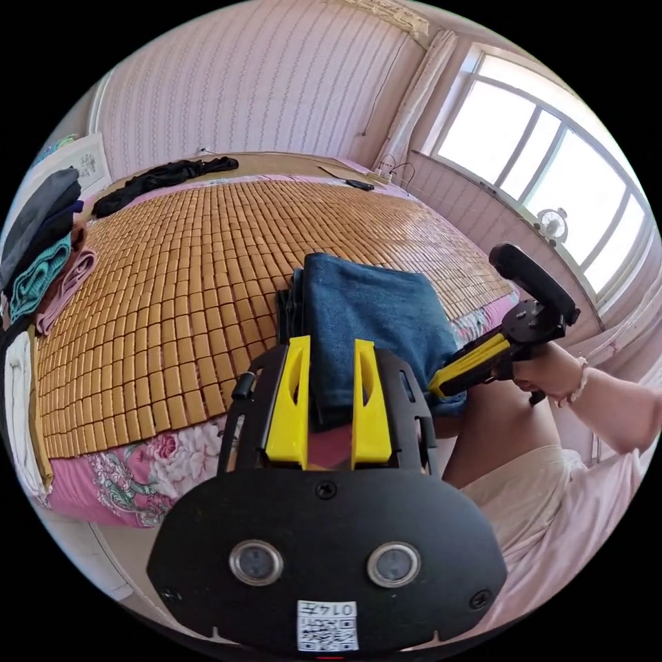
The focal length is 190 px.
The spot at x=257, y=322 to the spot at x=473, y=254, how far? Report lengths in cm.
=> I get 118.4cm.
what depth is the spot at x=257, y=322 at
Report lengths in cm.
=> 30.8cm or so.
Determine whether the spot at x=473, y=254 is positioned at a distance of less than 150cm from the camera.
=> yes
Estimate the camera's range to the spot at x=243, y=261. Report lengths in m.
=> 0.380m, roughly.
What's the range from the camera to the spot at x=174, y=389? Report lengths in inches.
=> The camera is 8.3in from the spot at x=174, y=389.
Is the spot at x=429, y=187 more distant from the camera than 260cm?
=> no
